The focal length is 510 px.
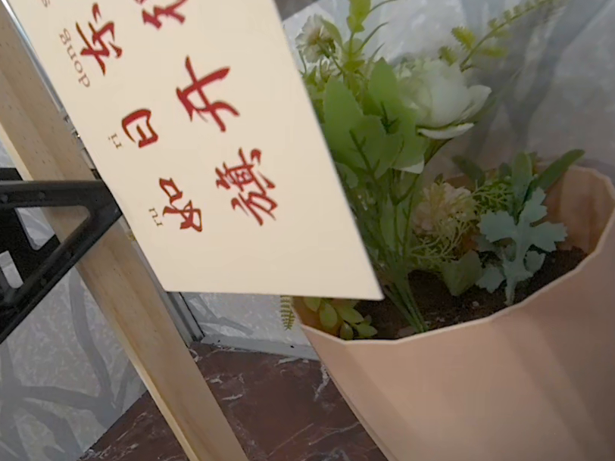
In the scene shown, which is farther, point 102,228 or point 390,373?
point 390,373

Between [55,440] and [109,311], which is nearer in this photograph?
[109,311]

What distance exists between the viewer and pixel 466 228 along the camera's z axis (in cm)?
38.5

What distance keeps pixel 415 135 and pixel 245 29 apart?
0.186 metres

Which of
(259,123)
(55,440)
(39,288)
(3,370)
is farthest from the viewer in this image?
(55,440)

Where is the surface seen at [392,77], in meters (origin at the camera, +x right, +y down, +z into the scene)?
(0.041, -0.075, 0.308)

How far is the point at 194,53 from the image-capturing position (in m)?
0.156

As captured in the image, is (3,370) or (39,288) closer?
(39,288)

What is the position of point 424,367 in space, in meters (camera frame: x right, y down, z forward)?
(0.061, 0.073, 0.302)

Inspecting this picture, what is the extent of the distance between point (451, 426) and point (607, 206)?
0.148 m

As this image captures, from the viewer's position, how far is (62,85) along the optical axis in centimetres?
18.5

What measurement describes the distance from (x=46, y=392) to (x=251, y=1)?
72.4 cm

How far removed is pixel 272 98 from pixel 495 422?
0.245m

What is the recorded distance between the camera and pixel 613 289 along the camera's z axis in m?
0.318

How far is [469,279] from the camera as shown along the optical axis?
15.56 inches

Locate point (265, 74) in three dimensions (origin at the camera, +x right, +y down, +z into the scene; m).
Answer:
(-0.013, -0.040, 0.148)

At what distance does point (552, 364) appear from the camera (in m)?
0.305

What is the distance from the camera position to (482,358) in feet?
0.971

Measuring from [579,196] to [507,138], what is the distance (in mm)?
76

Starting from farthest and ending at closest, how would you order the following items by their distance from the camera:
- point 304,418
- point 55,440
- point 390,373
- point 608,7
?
1. point 55,440
2. point 304,418
3. point 608,7
4. point 390,373

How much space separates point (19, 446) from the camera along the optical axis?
65.0 centimetres

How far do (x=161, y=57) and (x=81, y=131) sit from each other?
0.052 meters

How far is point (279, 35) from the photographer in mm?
141
